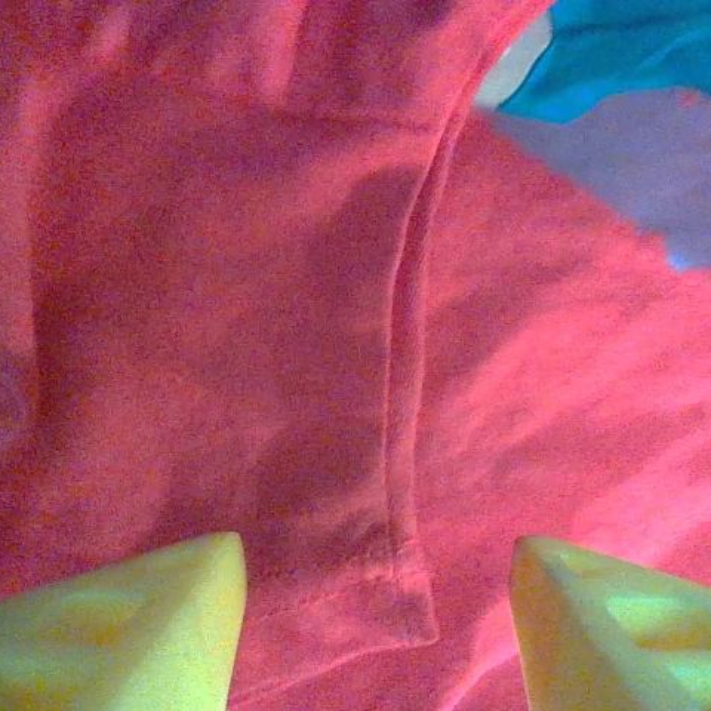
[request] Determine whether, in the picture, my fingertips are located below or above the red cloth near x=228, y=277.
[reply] Below.
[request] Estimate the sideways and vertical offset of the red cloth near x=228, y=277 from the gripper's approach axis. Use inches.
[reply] Left: 1.0in / up: 1.6in.
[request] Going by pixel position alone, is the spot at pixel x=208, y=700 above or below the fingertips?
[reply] Below.
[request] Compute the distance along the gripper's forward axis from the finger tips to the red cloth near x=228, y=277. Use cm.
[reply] 2.6cm.
